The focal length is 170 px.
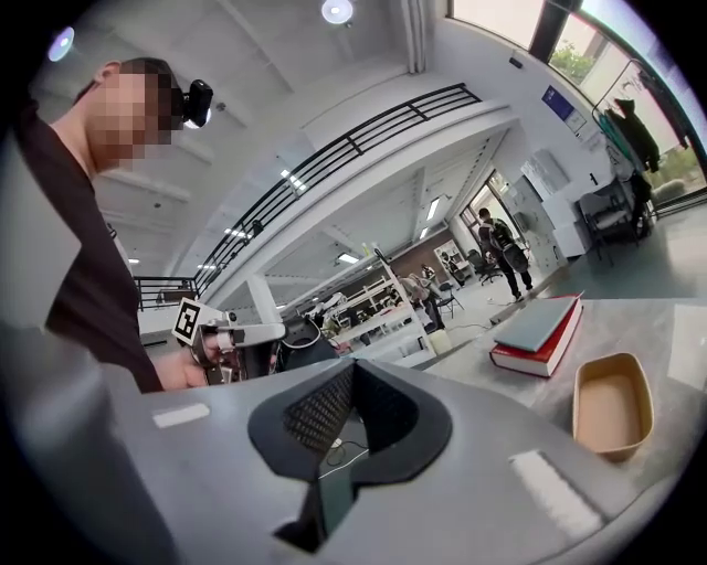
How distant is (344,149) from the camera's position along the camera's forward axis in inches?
95.24

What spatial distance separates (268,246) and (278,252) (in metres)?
0.240

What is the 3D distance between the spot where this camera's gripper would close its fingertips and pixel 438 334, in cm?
255.8

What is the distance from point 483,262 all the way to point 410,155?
4106 mm

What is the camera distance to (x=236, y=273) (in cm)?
269.8

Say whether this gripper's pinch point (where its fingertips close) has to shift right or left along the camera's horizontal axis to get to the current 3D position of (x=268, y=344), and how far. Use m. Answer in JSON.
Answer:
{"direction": "left", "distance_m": 0.137}

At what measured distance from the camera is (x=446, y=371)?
18.35 inches

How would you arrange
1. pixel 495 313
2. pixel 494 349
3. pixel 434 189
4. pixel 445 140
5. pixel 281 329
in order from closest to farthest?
pixel 281 329 < pixel 494 349 < pixel 445 140 < pixel 495 313 < pixel 434 189

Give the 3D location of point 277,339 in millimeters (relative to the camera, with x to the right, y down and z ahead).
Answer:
(-118, 96, 227)

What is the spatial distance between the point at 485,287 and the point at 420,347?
9.417ft

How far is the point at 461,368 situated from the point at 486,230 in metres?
2.471

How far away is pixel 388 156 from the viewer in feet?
6.379

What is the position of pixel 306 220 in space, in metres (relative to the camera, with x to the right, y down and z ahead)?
(-0.715, -0.805, 2.274)

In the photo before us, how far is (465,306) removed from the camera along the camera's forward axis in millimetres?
3709

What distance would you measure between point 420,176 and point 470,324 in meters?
2.839

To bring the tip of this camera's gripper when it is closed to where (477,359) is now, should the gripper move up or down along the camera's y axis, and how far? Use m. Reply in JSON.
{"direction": "down", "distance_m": 0.211}

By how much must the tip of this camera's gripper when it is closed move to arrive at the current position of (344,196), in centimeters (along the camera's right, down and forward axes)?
(-15.6, -112.4, 201.5)

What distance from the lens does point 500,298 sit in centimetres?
273.3

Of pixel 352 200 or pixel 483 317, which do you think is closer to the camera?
pixel 352 200

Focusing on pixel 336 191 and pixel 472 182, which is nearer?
pixel 336 191

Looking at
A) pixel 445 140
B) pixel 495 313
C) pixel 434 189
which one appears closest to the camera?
pixel 445 140

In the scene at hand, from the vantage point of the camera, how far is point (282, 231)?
239.4cm

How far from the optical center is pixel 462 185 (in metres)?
3.927

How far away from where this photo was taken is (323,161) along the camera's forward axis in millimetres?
2435

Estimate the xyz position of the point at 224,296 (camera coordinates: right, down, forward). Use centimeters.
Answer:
(-264.7, 41.5, 282.4)

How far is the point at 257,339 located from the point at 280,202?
306.9 centimetres

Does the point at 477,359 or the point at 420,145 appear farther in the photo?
the point at 420,145
